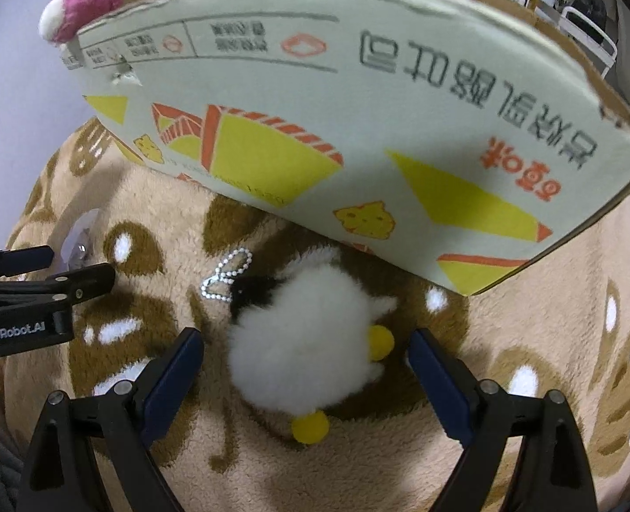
Do you see a cardboard box anywhere? Yes or no? yes
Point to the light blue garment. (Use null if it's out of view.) null
